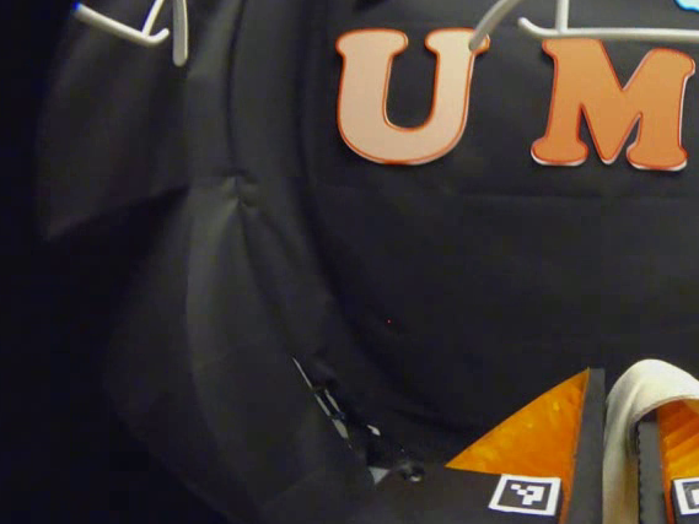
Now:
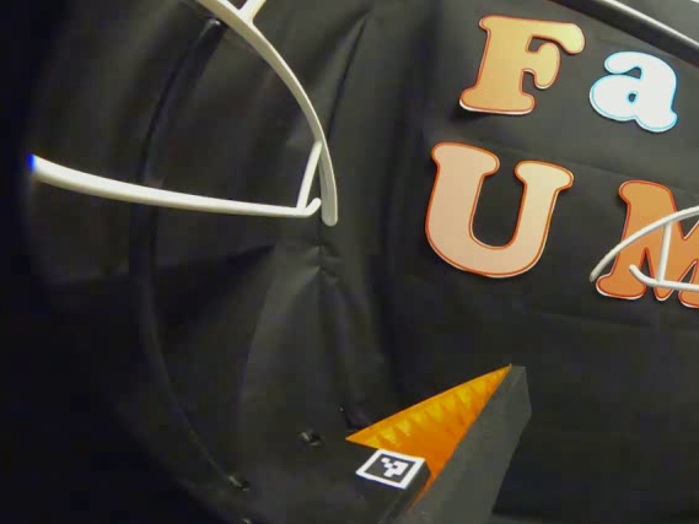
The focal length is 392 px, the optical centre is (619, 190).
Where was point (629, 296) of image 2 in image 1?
[571, 161]
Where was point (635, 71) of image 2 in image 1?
out of view
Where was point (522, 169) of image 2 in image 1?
[433, 40]
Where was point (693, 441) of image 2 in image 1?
[676, 332]
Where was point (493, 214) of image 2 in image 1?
[406, 92]
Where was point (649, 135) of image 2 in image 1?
out of view
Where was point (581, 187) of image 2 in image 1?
[500, 48]
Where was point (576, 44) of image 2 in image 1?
out of view
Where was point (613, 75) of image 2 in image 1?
out of view
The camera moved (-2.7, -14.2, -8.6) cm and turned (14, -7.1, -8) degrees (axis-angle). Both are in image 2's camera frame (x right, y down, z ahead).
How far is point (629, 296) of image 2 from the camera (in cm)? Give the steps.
Same point in image 1: (571, 161)
Lens distortion: too large to triangulate
Depth ≈ 85.3 cm
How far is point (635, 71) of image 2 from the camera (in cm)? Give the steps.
Same point in image 1: out of view, so can't triangulate
Depth ≈ 94.4 cm
